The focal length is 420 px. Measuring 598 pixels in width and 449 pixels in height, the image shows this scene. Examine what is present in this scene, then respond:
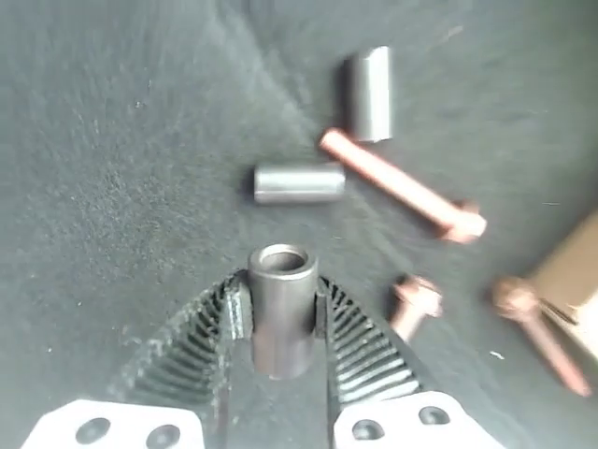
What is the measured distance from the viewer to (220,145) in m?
0.187

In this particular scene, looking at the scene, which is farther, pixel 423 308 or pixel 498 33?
pixel 423 308

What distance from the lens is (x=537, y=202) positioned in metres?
0.202

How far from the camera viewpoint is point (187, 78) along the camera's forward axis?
0.592 feet

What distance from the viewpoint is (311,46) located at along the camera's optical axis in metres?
0.178

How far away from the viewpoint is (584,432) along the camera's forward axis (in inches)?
9.15

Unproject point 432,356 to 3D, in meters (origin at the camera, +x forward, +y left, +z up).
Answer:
(0.218, -0.070, -0.071)

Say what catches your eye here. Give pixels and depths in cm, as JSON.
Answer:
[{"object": "dark metal sleeve", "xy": [282, 324], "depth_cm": 12.2}]

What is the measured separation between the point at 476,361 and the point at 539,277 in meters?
0.053

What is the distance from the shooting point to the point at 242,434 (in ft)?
0.729

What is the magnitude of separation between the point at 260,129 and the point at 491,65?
103 millimetres

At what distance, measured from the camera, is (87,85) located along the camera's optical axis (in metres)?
0.179

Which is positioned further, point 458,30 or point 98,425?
point 458,30

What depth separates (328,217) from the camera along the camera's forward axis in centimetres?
19.8

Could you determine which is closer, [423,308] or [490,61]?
[490,61]

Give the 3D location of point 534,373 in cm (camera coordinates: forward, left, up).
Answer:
(22.4, -12.6, -8.2)

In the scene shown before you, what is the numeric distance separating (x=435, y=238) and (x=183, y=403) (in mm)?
152

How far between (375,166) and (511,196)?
6.8 centimetres
